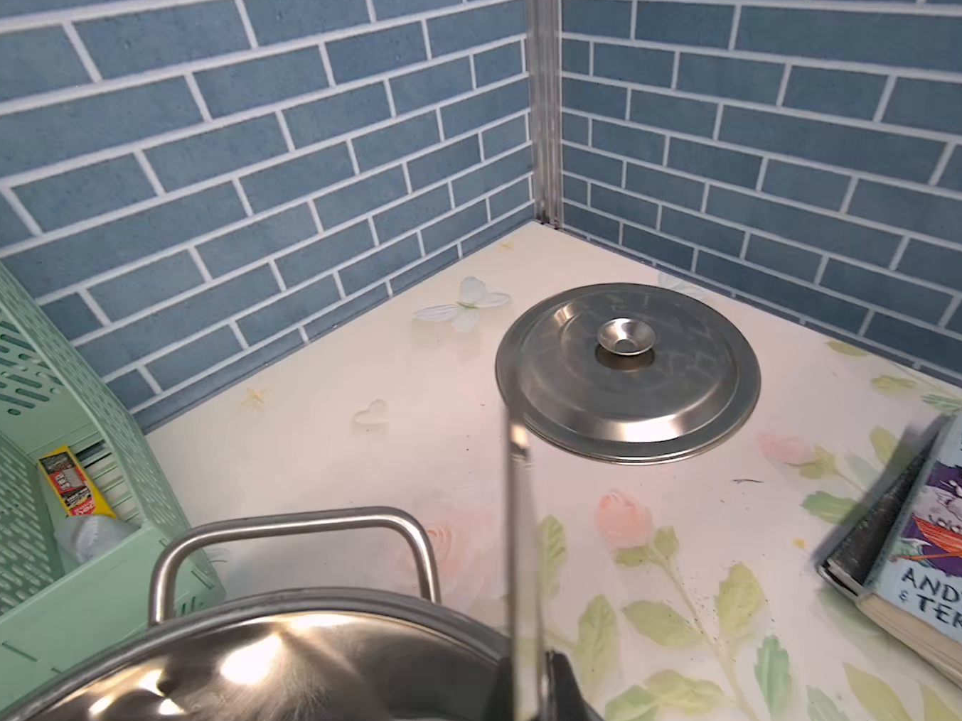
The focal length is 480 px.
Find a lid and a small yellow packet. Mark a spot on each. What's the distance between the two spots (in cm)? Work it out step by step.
Lid: at (626, 368), depth ≈ 45.7 cm
Small yellow packet: at (81, 498), depth ≈ 39.5 cm
Difference in the image plane ≈ 47.4 cm
Depth difference = 45.7 - 39.5 = 6.2 cm
Total distance = sqrt(difference in the image plane^2 + depth difference^2) = sqrt(47.4^2 + 6.2^2) = 47.8 cm
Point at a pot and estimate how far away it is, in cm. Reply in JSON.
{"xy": [223, 717], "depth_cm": 18.5}
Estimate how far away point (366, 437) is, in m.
0.442
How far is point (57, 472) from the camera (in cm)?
41.5
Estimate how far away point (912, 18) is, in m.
0.385
